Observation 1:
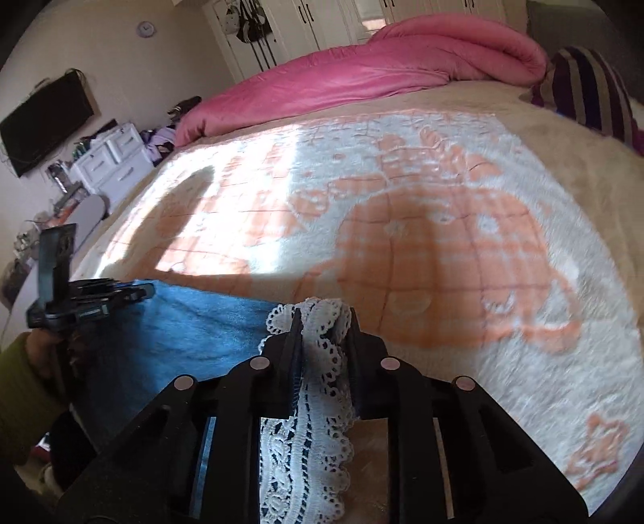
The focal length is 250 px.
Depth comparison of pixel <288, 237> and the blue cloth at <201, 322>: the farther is pixel <288, 237>.
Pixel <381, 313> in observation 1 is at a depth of 0.172 m.
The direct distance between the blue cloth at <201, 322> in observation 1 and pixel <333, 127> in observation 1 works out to 0.453 m.
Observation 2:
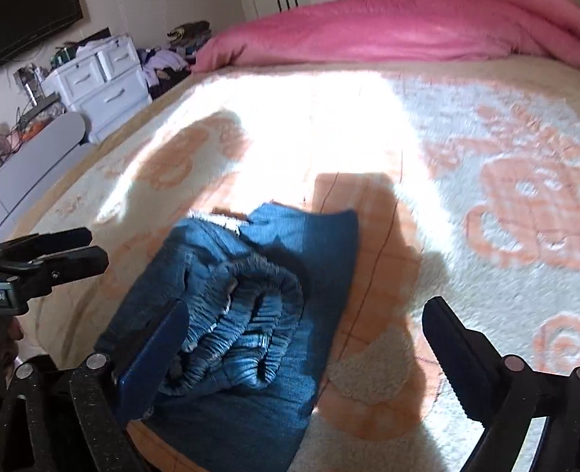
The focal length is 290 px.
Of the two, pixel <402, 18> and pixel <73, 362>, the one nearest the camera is pixel <73, 362>.
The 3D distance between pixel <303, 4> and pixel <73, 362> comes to 3.543 m.
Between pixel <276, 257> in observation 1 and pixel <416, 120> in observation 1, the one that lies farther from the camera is pixel <416, 120> in observation 1.
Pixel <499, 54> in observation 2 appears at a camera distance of 0.613 m.
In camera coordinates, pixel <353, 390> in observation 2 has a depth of 0.173 m.
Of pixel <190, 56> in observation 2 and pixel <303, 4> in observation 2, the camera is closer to pixel <190, 56> in observation 2.
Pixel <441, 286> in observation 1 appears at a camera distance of 0.170 m.
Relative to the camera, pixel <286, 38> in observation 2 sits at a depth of 0.734 m.
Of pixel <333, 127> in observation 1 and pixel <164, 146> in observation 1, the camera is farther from pixel <164, 146> in observation 1.
